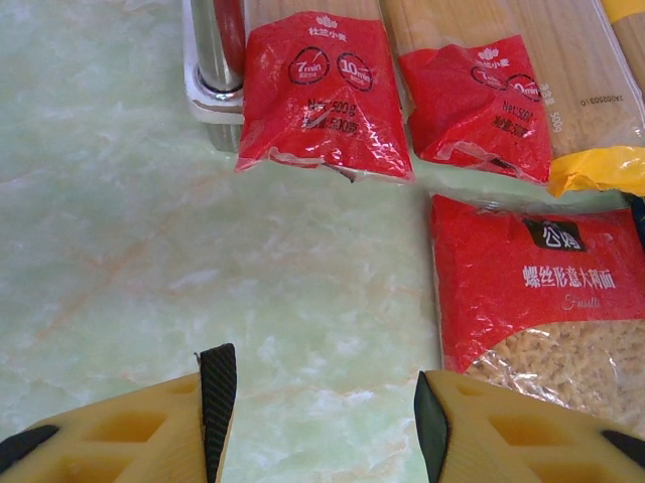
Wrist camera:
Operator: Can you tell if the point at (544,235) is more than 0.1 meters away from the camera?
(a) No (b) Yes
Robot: b
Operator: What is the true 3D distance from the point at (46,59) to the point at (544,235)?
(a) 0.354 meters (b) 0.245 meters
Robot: a
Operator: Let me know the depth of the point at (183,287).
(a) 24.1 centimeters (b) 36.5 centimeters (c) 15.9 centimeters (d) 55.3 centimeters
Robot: a
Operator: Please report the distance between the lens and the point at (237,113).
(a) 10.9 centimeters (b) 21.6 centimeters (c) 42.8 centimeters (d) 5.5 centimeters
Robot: b
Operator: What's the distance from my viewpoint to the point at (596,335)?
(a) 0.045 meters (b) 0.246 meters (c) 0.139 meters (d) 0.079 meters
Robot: b
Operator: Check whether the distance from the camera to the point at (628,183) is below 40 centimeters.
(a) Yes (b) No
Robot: a
